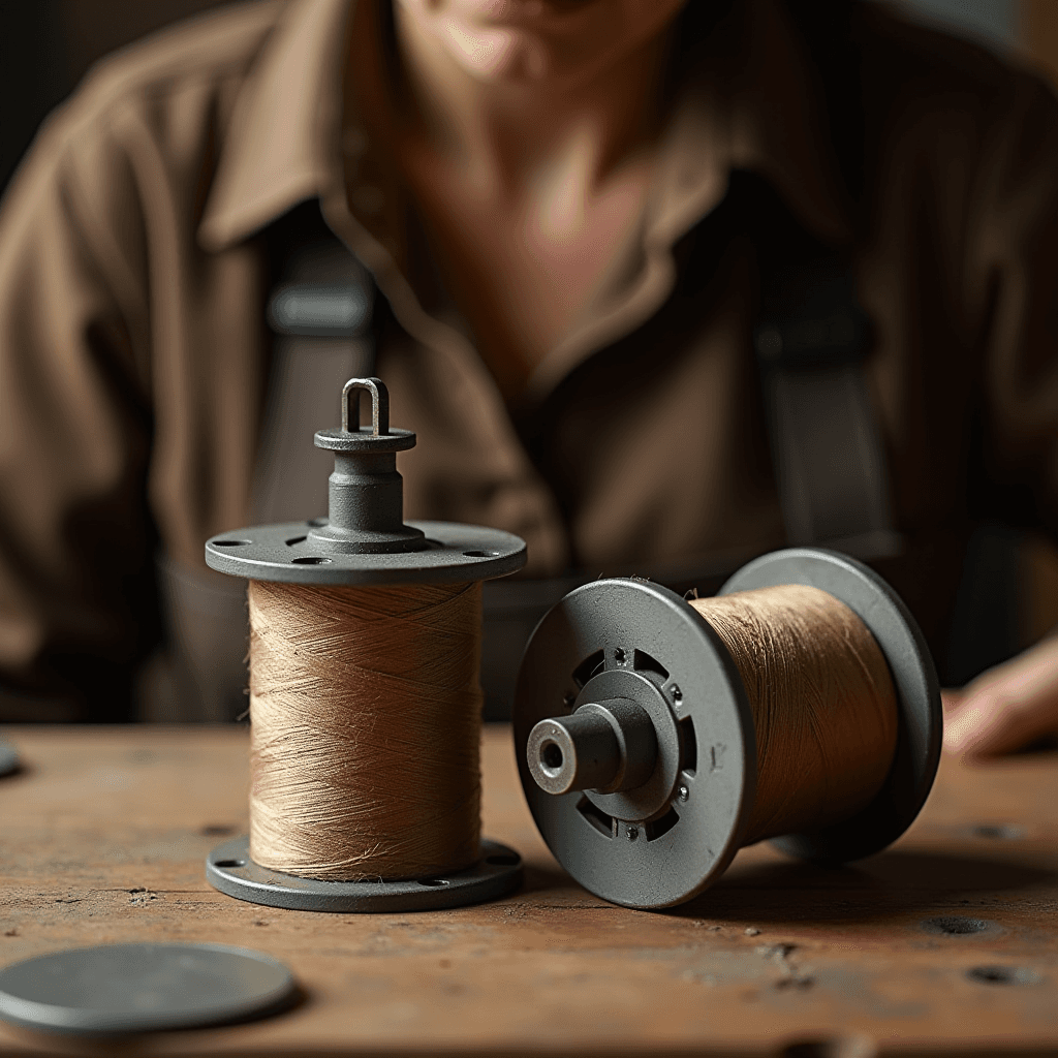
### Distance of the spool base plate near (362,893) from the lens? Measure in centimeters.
74.5

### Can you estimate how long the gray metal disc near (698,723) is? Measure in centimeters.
10.2

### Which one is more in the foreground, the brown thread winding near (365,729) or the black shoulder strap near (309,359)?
brown thread winding

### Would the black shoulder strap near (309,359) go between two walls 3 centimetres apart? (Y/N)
N

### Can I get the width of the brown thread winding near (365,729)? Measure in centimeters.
7.1

